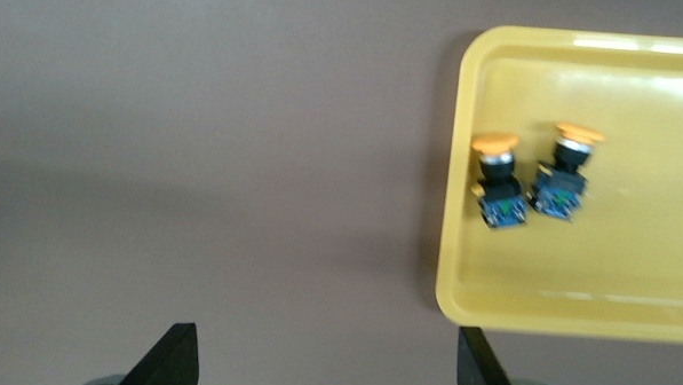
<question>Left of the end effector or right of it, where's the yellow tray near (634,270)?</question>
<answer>right</answer>
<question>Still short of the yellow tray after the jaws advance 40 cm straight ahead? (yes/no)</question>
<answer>no</answer>
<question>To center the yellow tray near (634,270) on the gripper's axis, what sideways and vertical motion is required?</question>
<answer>27.5 cm right and 6.2 cm down</answer>
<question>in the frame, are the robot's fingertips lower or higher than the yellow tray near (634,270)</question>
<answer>lower</answer>
